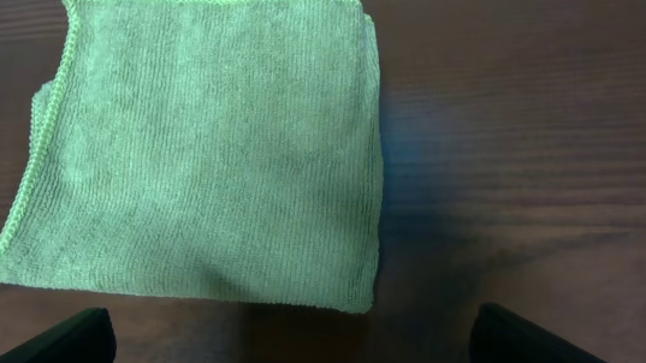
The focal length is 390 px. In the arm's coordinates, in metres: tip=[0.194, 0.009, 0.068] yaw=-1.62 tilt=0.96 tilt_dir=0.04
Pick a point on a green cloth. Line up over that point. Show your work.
Green cloth: at (202, 184)
Where the gripper would land: (305, 356)
Gap right in the picture ≈ -0.037 m
Gap up in the picture ≈ 0.059 m
Picture right, in the arm's axes = (cos(yaw), sin(yaw)) = (cos(-1.62), sin(-1.62)) = (-0.049, -0.999)
Picture up, in the arm's axes = (-sin(yaw), cos(yaw)) = (0.999, -0.049)
Move = gap right * picture right + gap up * picture up = -0.037 * (-0.049, -0.999) + 0.059 * (0.999, -0.049) = (0.061, 0.034) m
Goal = tip + move = (0.194, 0.009) + (0.061, 0.034) = (0.255, 0.043) m
Length of the move = sqrt(0.061^2 + 0.034^2) = 0.070 m
Lined up before the move (within 0.02 m)? 0.070 >= 0.02, so no
